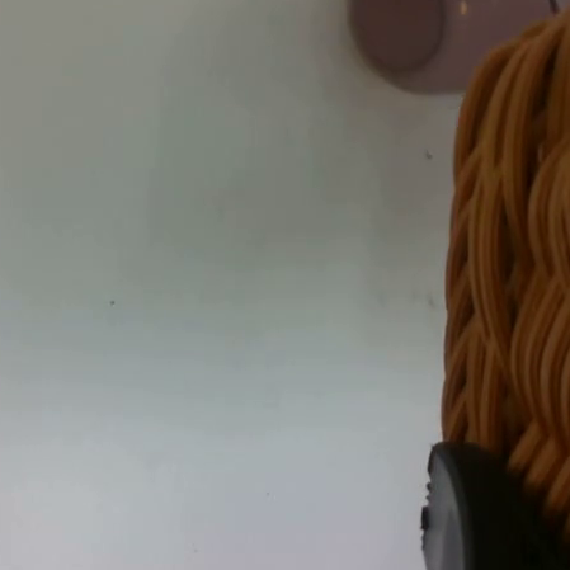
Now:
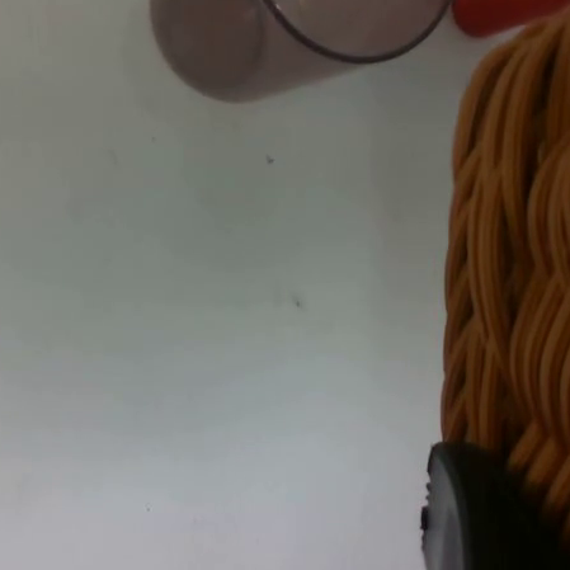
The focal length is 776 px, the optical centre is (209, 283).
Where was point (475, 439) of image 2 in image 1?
on the gripper
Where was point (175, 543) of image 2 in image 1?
[288, 539]
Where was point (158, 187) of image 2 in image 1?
[321, 181]
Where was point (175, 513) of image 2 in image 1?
[292, 509]
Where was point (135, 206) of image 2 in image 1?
[298, 198]
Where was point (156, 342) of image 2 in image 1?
[298, 337]
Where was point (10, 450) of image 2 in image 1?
[152, 431]
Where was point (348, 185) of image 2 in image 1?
hidden
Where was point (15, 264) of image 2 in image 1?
[181, 245]
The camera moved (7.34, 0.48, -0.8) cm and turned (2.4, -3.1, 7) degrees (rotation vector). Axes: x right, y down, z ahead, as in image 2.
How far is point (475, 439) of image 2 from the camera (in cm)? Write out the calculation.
In image 1: it moves with the camera, so can't triangulate
Depth ~ 10.9 cm
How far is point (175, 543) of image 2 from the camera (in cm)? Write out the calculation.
In image 1: (288, 539)
Lens distortion: small
With the camera's turn undone = (288, 539) rotated by (-2.4, 3.1, -7) degrees = (366, 563)
Shift in x = 366 - 175 = 191 px
Pixels from centre = 366 - 209 = 157 px
Depth = (focal length * move right - pixels from centre * move ahead) / shift = (776 * 7.34 - 157 * (-0.8)) / 191 = (5695.84 - (-125.6)) / 191 = 5821.44 / 191 = 30.5 cm
